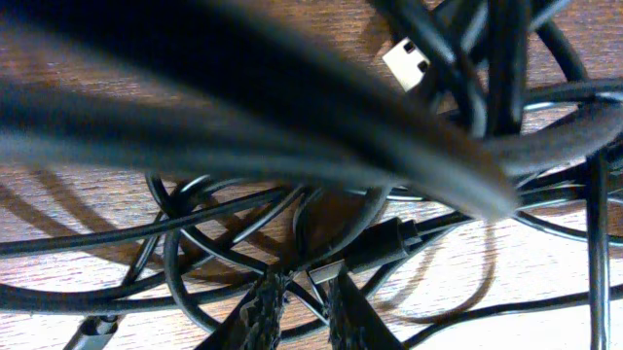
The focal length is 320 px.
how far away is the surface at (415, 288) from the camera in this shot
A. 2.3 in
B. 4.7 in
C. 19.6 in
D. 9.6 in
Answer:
B
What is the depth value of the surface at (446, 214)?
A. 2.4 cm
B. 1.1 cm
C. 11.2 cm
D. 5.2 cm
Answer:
C
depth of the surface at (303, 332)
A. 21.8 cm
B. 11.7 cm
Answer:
B
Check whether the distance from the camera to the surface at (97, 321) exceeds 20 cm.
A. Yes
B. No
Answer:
B
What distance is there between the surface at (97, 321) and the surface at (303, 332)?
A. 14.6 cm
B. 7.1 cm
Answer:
B
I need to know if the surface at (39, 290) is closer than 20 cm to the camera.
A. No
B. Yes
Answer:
B
